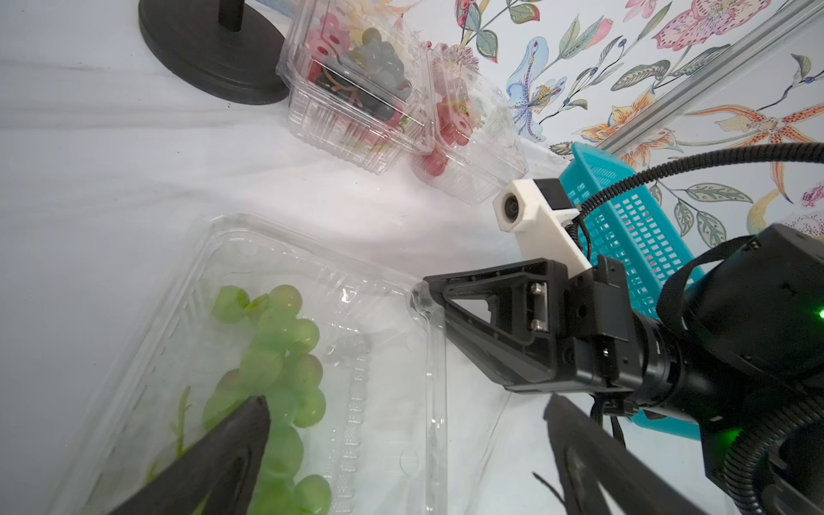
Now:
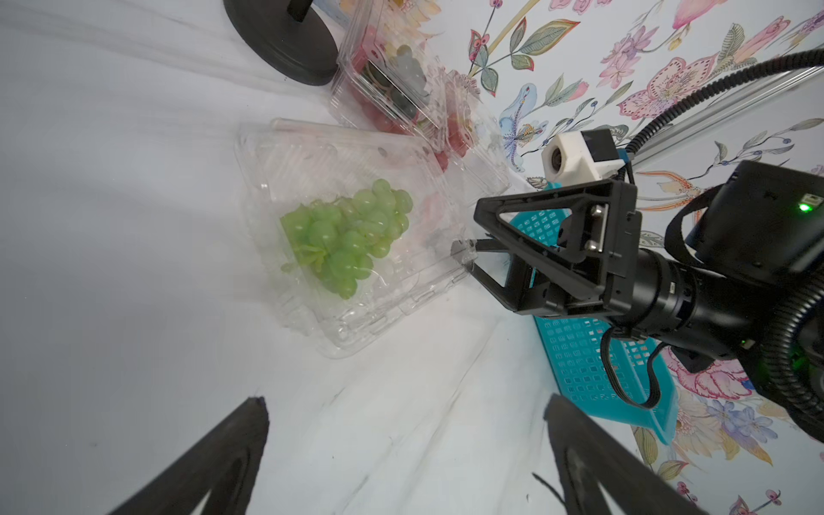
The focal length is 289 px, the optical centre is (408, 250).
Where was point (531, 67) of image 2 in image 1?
[536, 17]
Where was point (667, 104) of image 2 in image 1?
[721, 21]
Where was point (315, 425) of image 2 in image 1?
out of view
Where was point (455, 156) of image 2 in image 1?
[452, 149]
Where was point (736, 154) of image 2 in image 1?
[822, 67]
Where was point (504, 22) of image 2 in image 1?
out of view
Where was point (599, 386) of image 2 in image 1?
hidden
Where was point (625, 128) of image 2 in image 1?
[665, 63]
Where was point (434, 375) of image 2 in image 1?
[457, 435]
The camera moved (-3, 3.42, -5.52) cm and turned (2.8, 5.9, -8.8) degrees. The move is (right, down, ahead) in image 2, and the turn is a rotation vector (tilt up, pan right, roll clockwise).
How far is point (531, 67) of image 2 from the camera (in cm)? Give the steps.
Match in image 1: (536, 17)
Lens distortion: small, but non-square pixels can throw off triangulation
Estimated depth: about 48.3 cm
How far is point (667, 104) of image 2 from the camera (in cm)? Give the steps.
Match in image 1: (721, 21)
Lens distortion: small, but non-square pixels can throw off triangulation
Estimated depth: about 59.5 cm
